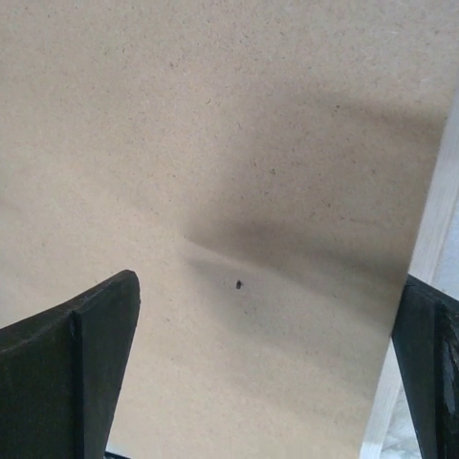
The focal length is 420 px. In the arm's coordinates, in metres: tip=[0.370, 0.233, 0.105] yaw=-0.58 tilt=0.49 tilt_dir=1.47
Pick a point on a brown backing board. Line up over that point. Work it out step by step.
Brown backing board: pixel (188, 142)
Spot straight below the gripper: (264, 273)
Error right in the image ≈ -0.031 m
Error up in the image ≈ 0.044 m
Image right, in the arm's axes = (cos(yaw), sin(yaw)) = (cos(-0.58), sin(-0.58)) = (0.836, -0.548)
Image up, in the arm's axes = (-sin(yaw), cos(yaw)) = (0.548, 0.836)
Move = error right · image right + error up · image up = -0.031 · (0.836, -0.548) + 0.044 · (0.548, 0.836) = (-0.002, 0.054) m
Target = tip + move = (0.370, 0.233) + (-0.002, 0.054) = (0.368, 0.287) m
Length of the move = √((-0.002)² + 0.054²) = 0.054 m
Lined up already (within 0.02 m)? 0.054 ≥ 0.02, so no
